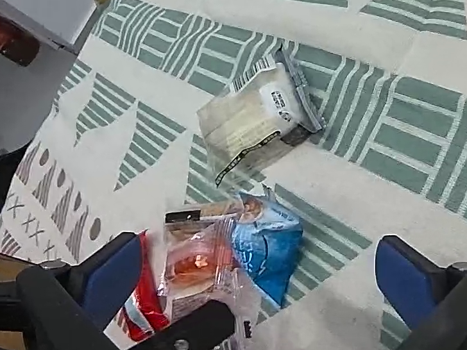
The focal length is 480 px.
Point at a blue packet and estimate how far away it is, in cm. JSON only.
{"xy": [266, 234], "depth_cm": 22.1}
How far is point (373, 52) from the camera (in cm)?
25.1
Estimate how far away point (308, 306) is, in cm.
21.6
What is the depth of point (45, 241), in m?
0.385
